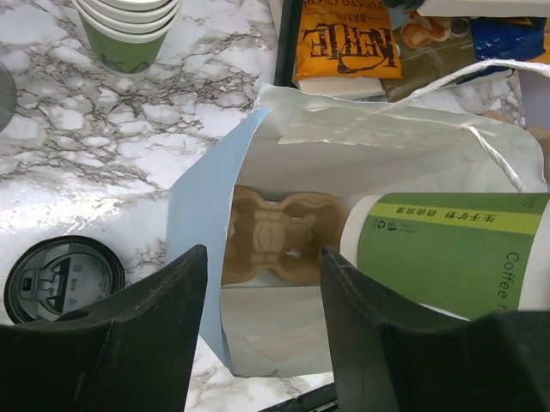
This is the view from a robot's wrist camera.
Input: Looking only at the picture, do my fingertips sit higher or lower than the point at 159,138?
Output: Lower.
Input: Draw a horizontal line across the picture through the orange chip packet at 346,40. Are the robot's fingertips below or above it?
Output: Below.
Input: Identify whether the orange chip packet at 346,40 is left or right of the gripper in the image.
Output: Right.
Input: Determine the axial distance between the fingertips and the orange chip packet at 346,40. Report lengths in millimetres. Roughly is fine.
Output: ~348 millimeters.
